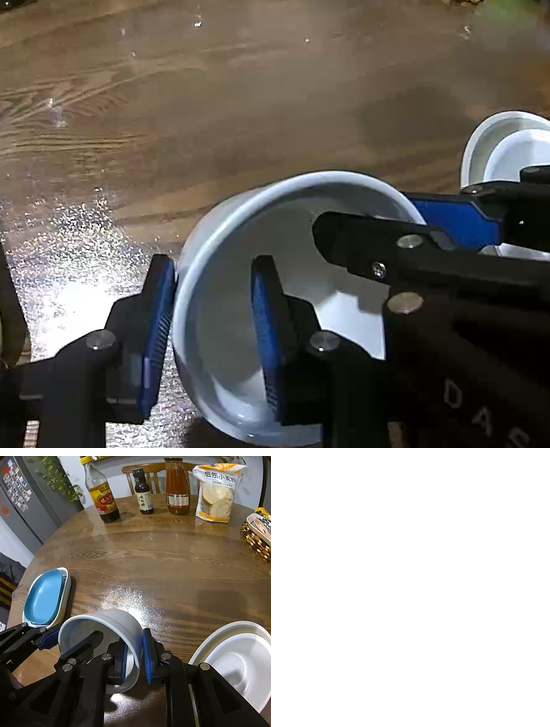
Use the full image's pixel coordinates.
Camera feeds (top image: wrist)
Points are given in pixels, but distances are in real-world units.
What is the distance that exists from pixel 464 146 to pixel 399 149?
5.7 centimetres

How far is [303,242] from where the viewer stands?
5.51 inches

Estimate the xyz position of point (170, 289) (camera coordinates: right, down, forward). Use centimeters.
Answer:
(-2.9, 1.9, 10.5)

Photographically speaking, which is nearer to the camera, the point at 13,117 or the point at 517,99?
the point at 13,117

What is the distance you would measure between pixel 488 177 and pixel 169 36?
24.7 centimetres

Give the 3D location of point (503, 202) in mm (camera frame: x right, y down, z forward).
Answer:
(77, -4, 113)

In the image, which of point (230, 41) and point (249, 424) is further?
point (230, 41)

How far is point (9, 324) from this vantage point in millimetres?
165

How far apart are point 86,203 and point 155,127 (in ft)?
0.214

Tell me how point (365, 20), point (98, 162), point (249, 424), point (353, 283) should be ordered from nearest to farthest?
point (249, 424)
point (353, 283)
point (98, 162)
point (365, 20)

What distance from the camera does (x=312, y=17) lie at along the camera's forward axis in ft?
0.968

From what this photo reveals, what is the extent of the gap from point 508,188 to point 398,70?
0.643 feet

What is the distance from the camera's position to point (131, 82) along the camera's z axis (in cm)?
24.2

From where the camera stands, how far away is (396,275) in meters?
0.086

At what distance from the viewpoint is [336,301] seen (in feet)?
0.483

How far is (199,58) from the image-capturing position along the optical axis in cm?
25.9

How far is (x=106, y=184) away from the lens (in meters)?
0.207
